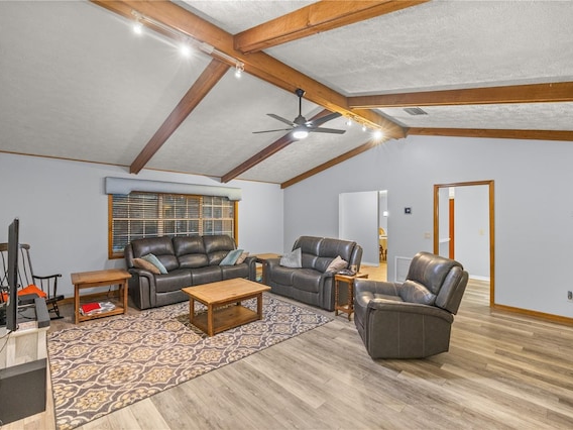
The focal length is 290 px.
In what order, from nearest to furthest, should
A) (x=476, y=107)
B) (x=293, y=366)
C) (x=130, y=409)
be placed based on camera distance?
1. (x=130, y=409)
2. (x=293, y=366)
3. (x=476, y=107)

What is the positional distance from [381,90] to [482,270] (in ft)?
16.6

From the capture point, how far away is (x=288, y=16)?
84.3 inches

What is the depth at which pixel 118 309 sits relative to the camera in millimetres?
4110

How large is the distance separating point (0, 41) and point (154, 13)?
4.88ft

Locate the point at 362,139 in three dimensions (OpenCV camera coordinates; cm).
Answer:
(162, -161, 611)

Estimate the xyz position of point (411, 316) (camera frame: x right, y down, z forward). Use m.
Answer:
(1.20, 0.98, 2.78)

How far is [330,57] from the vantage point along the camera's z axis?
2.71 m

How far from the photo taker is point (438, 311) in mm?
2806

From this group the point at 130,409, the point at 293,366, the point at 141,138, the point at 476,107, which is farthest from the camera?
the point at 141,138

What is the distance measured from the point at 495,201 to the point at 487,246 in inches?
86.2

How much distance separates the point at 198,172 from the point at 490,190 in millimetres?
5456

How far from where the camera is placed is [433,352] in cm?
285

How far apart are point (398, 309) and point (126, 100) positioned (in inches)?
153

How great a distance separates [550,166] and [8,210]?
25.8ft

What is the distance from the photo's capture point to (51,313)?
4.11 metres

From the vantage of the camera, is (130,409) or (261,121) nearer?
(130,409)

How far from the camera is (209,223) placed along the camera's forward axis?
670cm

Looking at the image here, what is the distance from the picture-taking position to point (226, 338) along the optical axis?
3323 mm

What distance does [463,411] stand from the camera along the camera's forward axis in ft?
7.05

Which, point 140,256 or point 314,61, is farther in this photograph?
point 140,256

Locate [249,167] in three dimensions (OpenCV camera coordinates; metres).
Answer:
(-0.80, -1.04, 6.14)

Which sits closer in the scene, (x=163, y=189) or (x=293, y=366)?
(x=293, y=366)
